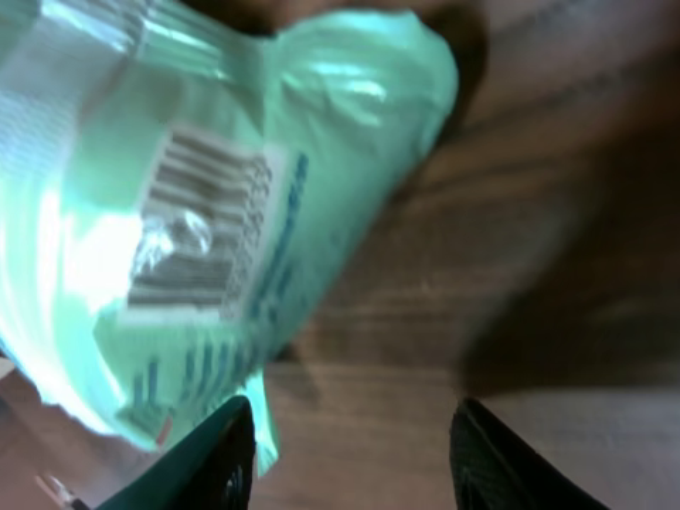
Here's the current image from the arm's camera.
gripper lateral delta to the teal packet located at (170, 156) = Left 2.5 centimeters.
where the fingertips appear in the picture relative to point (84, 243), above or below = Below.
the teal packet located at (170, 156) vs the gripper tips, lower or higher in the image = Higher.
